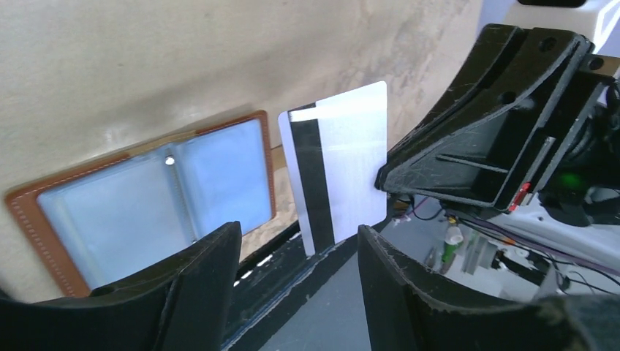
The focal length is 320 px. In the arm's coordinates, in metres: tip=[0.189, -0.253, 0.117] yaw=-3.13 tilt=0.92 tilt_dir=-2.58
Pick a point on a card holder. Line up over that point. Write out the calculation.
Card holder: pixel (115, 213)
Where the gripper would land: (186, 172)
Offset right in the picture: about -0.046 m
Offset up in the picture: about -0.011 m
Picture right, in the arm's axes = (cos(yaw), sin(yaw)) = (cos(-3.13), sin(-3.13)) = (-1.000, -0.012)
Picture up, in the arm's axes = (-sin(yaw), cos(yaw)) = (0.012, -1.000)
Move = offset right * picture right + offset up * picture up = -0.046 * (-1.000, -0.012) + (-0.011) * (0.012, -1.000) = (0.046, 0.012) m
Target = tip + move = (0.189, -0.253) + (0.046, 0.012) = (0.235, -0.241) m
Distance to move = sqrt(0.046^2 + 0.012^2) = 0.048 m
Lined up before the move (within 0.02 m)? 0.048 >= 0.02, so no
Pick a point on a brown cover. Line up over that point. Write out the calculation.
Brown cover: pixel (20, 199)
Where the gripper would land: (186, 172)
Offset right in the picture: about -0.082 m
Offset up in the picture: about 0.010 m (measured in the arm's xy plane; from this camera angle, the point appears below the landing spot)
Picture right, in the arm's axes = (cos(yaw), sin(yaw)) = (cos(-3.13), sin(-3.13)) = (-1.000, -0.012)
Picture up, in the arm's axes = (-sin(yaw), cos(yaw)) = (0.012, -1.000)
Move = offset right * picture right + offset up * picture up = -0.082 * (-1.000, -0.012) + 0.010 * (0.012, -1.000) = (0.082, -0.009) m
Target = tip + move = (0.189, -0.253) + (0.082, -0.009) = (0.271, -0.262) m
Distance to move = sqrt(0.082^2 + (-0.009)^2) = 0.082 m
Lined up before the move (within 0.02 m)? 0.082 >= 0.02, so no
